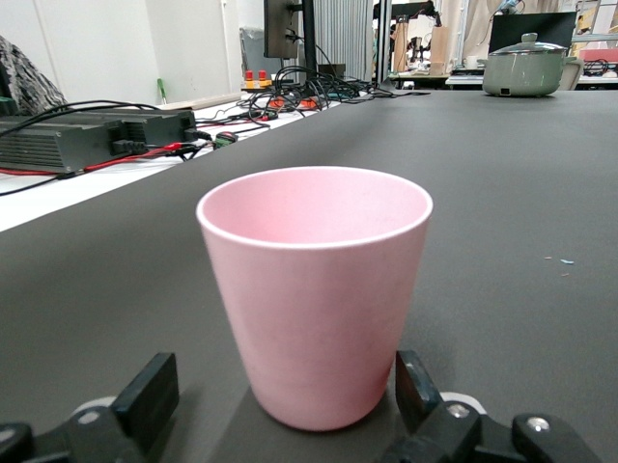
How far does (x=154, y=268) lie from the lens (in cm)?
25.0

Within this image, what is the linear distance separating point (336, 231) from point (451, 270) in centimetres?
11.4

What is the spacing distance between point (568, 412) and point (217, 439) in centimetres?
13.0

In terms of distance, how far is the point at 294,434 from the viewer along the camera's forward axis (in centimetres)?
13.5

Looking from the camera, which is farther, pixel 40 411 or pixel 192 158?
pixel 192 158

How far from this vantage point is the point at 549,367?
16.0cm

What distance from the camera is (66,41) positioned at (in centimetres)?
204.8

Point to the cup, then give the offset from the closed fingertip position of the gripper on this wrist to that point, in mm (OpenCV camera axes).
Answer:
[314, 289], offset (11, -48, -66)

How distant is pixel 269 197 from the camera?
0.491ft

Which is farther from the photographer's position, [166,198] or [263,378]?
[166,198]

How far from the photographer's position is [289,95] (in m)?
1.24

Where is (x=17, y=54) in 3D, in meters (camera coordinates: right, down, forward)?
(-1.022, -0.630, 1.293)

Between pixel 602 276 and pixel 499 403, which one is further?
pixel 602 276

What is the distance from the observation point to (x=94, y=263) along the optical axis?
10.19 inches

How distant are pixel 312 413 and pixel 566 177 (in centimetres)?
42.1

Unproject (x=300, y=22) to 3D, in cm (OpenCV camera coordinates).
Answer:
(-4.1, -77.3, 134.8)

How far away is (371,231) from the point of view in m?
0.15

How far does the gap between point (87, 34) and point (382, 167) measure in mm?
2448
